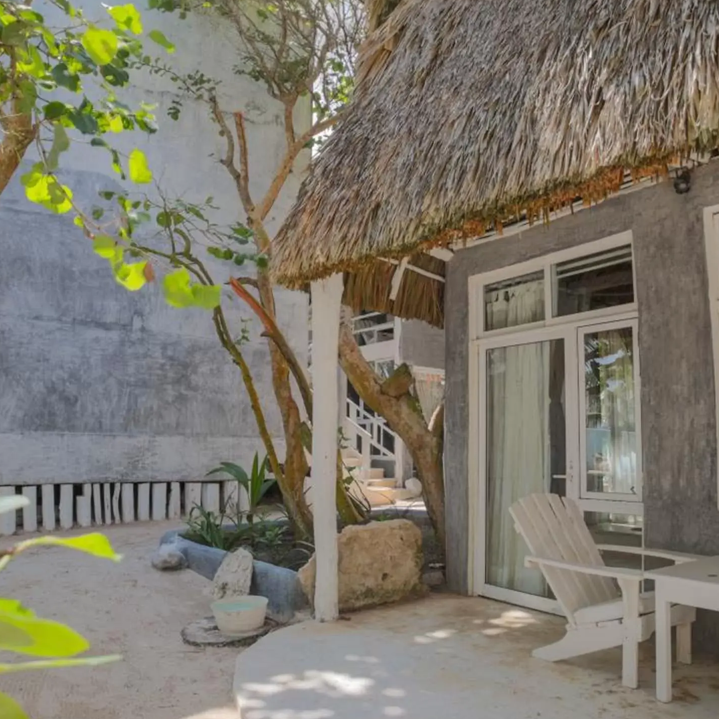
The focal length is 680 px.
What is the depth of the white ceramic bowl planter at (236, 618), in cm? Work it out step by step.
Opposite edges: (212, 614), (267, 614)
Real span ≈ 35.6 cm
Span in pixels = 267 − 212 = 55 px
Distance = focal length × real span / span in pixels = 680 × 35.6 / 55 = 440.1 cm
